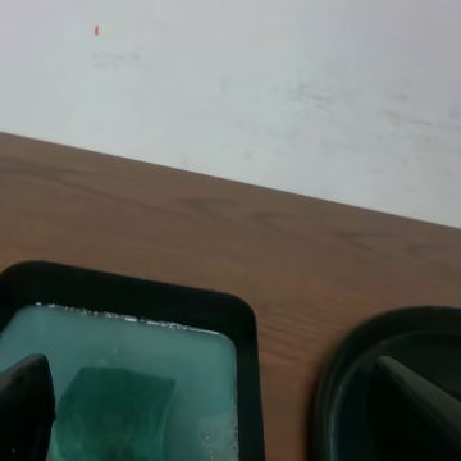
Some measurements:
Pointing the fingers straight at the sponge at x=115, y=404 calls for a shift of 5.4 centimeters to the left and 12.1 centimeters down.
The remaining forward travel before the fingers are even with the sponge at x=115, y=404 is 9.8 centimeters.
